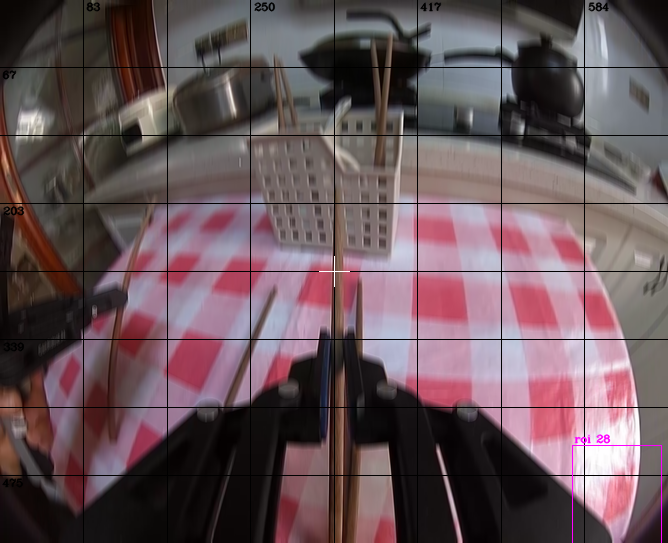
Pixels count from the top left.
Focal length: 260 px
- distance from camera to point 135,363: 8.4 in
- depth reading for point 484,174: 11.8 in
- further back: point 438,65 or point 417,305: point 438,65
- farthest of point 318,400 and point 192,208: point 192,208
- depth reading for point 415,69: 15.6 in
